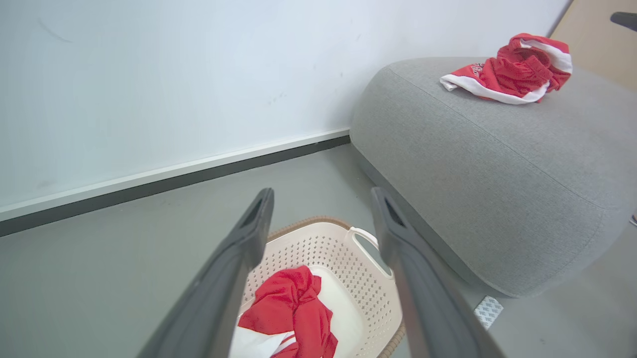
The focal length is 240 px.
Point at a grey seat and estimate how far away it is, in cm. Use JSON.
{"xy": [509, 177], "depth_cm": 40.4}
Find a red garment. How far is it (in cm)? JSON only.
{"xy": [529, 70], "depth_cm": 43.8}
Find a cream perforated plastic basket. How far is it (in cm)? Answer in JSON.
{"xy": [317, 244], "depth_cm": 50.0}
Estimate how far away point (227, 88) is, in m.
0.54
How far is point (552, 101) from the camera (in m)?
0.48
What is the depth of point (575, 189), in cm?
35.9
